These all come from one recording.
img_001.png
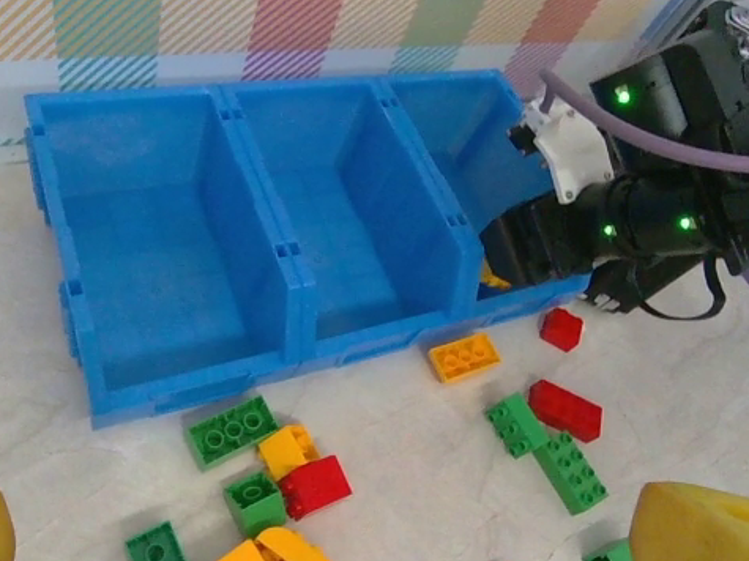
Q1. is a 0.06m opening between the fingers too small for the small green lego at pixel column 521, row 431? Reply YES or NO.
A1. NO.

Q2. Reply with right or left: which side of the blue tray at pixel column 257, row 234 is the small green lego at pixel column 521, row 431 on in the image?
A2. Right.

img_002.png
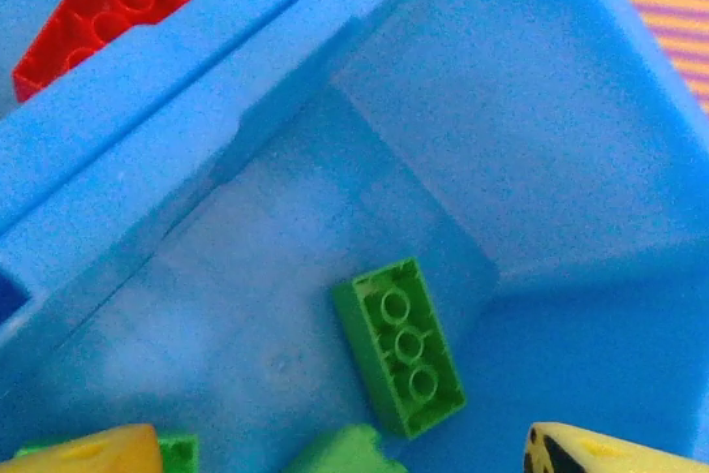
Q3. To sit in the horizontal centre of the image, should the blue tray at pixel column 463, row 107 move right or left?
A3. Left.

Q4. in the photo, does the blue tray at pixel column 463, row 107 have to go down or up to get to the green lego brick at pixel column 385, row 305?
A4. Down.

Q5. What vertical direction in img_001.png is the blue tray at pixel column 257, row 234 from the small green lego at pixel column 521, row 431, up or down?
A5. Up.

